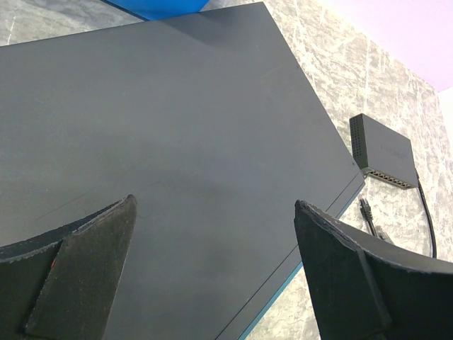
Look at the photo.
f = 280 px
(1) Find which of the blue bin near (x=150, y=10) and the small black box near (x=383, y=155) is closer to the robot's fingertips. Reply in plain English.
Solution: Nearer: the blue bin
